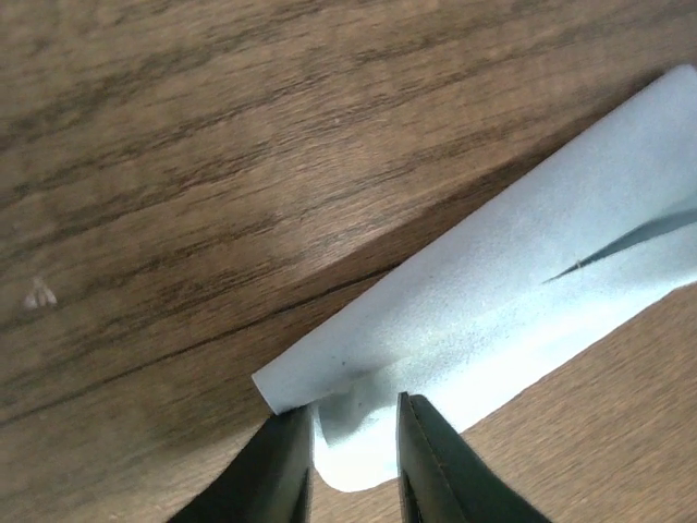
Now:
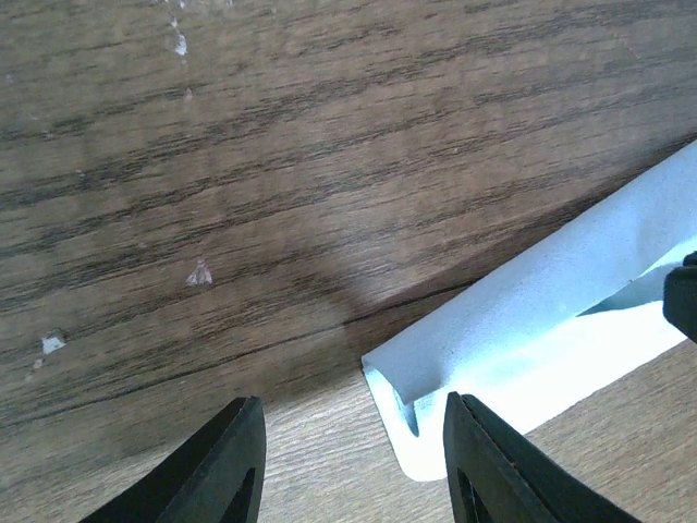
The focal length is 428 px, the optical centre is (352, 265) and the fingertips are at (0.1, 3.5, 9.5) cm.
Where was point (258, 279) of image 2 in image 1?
[114, 294]
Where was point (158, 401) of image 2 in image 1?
[15, 442]
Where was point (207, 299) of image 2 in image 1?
[54, 322]
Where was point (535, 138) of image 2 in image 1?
[435, 99]
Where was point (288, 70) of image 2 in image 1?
[105, 43]
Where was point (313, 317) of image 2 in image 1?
[190, 329]
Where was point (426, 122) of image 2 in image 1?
[294, 92]
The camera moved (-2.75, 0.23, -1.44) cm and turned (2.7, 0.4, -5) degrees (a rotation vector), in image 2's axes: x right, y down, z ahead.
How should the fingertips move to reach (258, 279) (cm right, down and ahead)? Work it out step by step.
In image 1: (114, 294)
Lens distortion: small
With the camera's turn undone = (114, 294) rotated by (-2.7, -0.4, 5) degrees = (107, 293)
Parallax in x = 107 - 258 = -151 px
Pixels from centre = 107 - 352 = -245 px
Depth = (focal length * move right - pixels from centre * move ahead) / parallax = (428 * (-2.75) - (-245) * (-1.44)) / (-151) = (-1177 - 352.8) / (-151) = -1529.8 / (-151) = 10.1 cm
Right of the camera = (x - centre x) * depth / focal length = (258 - 352) * 10.1 / 428 = -2.2 cm
Down from the camera = (y - centre y) * depth / focal length = (279 - 265) * 10.1 / 428 = 0.3 cm
Offset = (right, down, depth) - fingertips = (-2.2, 0.3, 10.1) - (0.1, 3.5, 9.5) = (-2.3, -3.2, 0.6) cm
If I closed now, would that point be between the fingertips? no
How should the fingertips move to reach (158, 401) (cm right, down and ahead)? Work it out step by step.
In image 1: (15, 442)
Lens distortion: small
With the camera's turn undone = (15, 442) rotated by (-2.7, -0.4, 5) degrees = (-12, 436)
Parallax in x = -12 - 158 = -170 px
Pixels from centre = -12 - 352 = -364 px
Depth = (focal length * move right - pixels from centre * move ahead) / parallax = (428 * (-2.75) - (-364) * (-1.44)) / (-170) = (-1177 - 524.16) / (-170) = -1701.16 / (-170) = 10.0 cm
Right of the camera = (x - centre x) * depth / focal length = (158 - 352) * 10.0 / 428 = -4.5 cm
Down from the camera = (y - centre y) * depth / focal length = (401 - 265) * 10.0 / 428 = 3.2 cm
Offset = (right, down, depth) - fingertips = (-4.5, 3.2, 10.0) - (0.1, 3.5, 9.5) = (-4.6, -0.3, 0.5) cm
If I closed now, would that point be between the fingertips? maybe
